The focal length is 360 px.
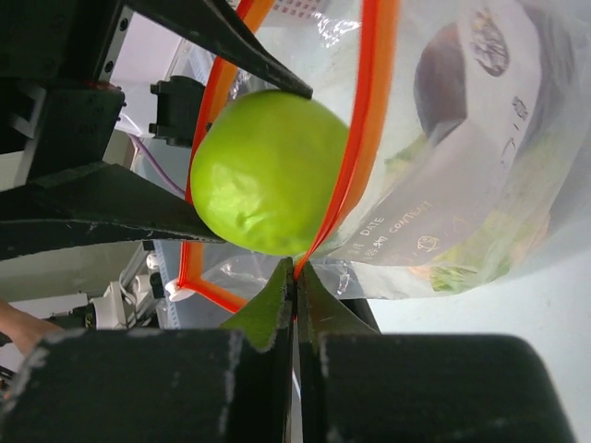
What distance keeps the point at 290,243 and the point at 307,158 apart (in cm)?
3.7

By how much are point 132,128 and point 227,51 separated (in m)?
0.408

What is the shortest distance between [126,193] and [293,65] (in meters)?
0.343

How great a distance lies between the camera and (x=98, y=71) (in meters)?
0.156

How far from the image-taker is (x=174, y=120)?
481 mm

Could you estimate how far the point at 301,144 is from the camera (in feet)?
0.488

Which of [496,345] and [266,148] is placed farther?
[266,148]

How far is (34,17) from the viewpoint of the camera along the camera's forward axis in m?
0.114

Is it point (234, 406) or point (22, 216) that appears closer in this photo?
point (234, 406)

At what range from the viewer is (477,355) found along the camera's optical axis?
3.3cm

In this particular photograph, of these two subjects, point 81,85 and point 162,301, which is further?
point 162,301

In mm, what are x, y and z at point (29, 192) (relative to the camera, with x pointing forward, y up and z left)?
(141, 10, 106)

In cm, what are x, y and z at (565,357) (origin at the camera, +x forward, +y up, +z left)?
(26.5, -10.5, -20.1)

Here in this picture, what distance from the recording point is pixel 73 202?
0.488 ft

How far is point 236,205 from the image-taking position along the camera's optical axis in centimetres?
15.0

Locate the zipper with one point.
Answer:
(356, 158)

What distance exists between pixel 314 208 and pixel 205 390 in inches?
4.86

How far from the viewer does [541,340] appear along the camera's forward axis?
276 millimetres
